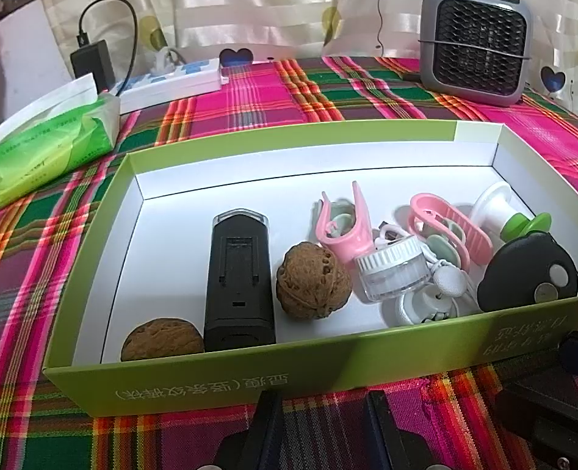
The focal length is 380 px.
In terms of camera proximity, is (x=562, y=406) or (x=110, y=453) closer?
(x=562, y=406)

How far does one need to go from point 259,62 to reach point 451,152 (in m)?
0.366

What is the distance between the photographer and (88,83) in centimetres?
28.8

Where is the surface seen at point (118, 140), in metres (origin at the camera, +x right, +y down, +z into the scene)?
(-0.161, -0.095, 0.325)

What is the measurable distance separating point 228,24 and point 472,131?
373 millimetres

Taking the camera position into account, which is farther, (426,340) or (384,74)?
(384,74)

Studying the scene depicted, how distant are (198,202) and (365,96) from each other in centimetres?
22.8

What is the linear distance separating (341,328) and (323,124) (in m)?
0.122

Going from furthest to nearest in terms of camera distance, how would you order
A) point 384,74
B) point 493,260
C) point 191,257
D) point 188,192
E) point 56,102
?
point 384,74, point 56,102, point 188,192, point 191,257, point 493,260

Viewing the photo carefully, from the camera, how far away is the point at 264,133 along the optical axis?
21.1 centimetres

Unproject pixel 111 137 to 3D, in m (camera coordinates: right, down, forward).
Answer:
(-0.149, -0.088, 0.286)

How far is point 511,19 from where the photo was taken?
28.5 cm

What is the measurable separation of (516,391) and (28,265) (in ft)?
0.869

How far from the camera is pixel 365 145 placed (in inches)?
8.65

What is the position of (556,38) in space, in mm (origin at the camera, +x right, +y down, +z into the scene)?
(402, -341, 426)

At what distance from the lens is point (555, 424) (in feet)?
0.261

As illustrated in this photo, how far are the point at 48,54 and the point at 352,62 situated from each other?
0.440 metres

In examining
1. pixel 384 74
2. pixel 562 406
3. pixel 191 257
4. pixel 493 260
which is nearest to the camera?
pixel 562 406

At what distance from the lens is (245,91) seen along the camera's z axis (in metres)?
0.392

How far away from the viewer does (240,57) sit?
488mm

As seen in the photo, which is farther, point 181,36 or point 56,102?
point 181,36

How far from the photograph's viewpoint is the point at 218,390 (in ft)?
0.363

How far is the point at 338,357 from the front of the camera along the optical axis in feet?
0.343
